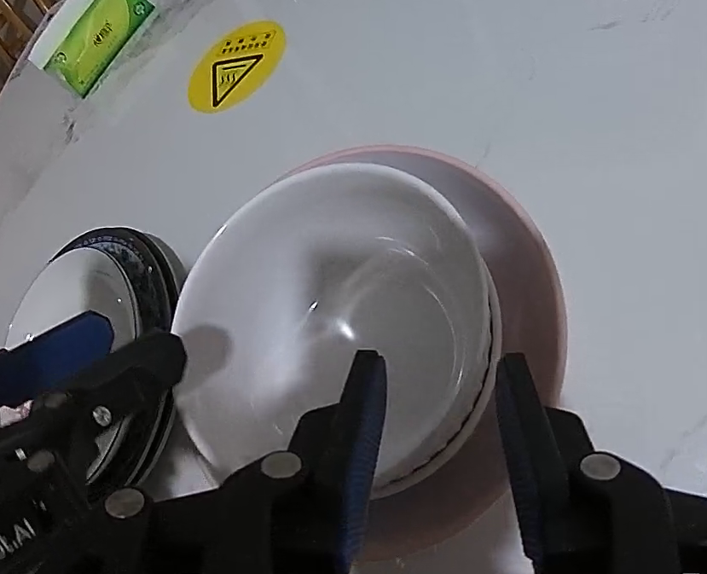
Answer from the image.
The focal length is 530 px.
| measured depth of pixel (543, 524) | 70 mm |
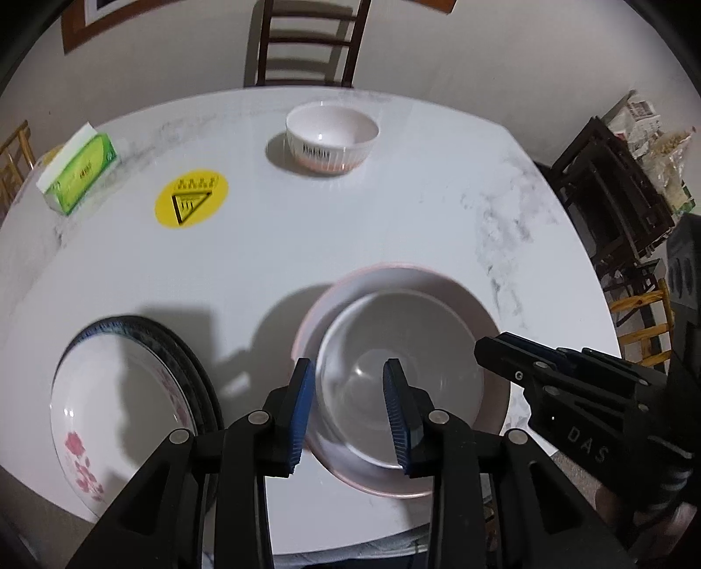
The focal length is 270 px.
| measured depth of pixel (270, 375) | 212 mm |
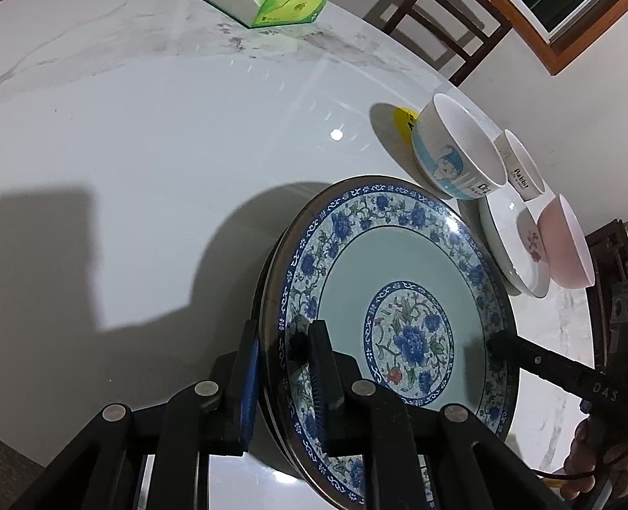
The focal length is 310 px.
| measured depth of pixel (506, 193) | 362 mm |
